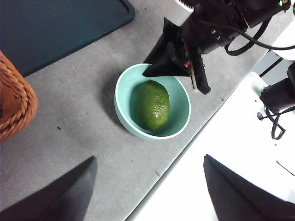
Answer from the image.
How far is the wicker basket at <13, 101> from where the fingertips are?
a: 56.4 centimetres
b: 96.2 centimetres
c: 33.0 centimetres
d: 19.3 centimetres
d
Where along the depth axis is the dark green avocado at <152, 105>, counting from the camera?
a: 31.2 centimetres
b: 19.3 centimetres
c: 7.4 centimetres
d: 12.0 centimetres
a
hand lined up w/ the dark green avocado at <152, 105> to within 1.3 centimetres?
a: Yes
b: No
b
